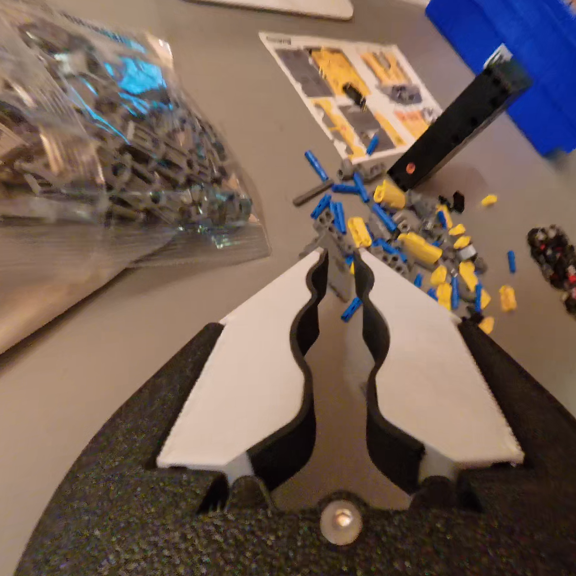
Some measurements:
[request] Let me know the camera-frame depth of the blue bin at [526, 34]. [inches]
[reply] 16.3 in
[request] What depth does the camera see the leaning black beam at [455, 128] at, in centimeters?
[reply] 23.8 cm
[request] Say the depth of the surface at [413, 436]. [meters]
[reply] 0.064 m
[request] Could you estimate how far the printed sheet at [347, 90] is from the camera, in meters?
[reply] 0.314 m
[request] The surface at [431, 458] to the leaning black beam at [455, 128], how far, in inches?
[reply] 9.6 in
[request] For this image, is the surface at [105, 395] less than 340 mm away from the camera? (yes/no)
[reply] Yes
